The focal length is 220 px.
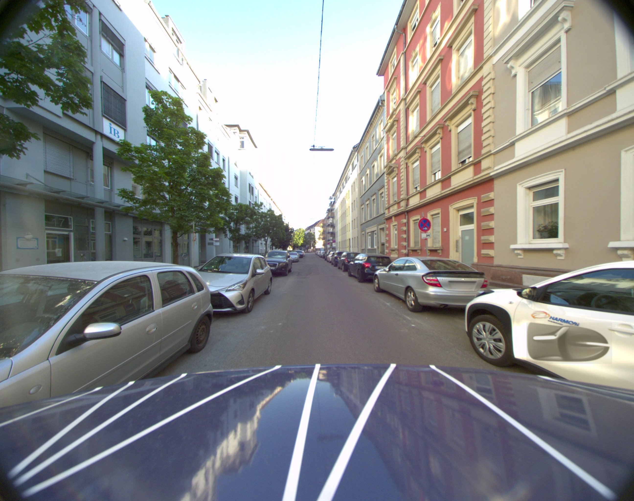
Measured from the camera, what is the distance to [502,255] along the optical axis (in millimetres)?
7915

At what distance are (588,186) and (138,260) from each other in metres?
18.8

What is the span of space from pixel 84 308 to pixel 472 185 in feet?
37.1

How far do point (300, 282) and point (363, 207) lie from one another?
19.1 metres

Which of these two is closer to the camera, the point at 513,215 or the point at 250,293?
the point at 250,293

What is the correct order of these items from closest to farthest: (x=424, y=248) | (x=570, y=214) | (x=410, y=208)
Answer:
(x=570, y=214) → (x=424, y=248) → (x=410, y=208)

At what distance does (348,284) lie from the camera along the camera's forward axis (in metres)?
11.0

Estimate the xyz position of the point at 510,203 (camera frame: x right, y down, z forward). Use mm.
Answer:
(6513, -1685, 7559)

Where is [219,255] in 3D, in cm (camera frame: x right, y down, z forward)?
(-1233, 31, 2773)

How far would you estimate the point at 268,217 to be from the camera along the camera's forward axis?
30951mm

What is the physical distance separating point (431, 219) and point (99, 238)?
53.2ft

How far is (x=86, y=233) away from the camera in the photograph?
11916mm

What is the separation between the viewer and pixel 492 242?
8211mm

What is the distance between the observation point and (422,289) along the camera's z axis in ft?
17.0

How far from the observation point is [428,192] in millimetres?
12605

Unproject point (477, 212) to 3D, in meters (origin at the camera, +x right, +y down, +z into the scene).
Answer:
(6.42, -1.64, 8.98)

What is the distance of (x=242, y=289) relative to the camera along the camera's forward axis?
550cm

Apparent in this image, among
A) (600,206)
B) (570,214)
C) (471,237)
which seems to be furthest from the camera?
(471,237)

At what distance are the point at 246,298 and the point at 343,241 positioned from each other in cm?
4062

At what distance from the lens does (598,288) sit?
79.6 inches

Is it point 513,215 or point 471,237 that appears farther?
point 471,237

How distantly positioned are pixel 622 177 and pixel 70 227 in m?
20.0

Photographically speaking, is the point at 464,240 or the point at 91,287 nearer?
the point at 91,287
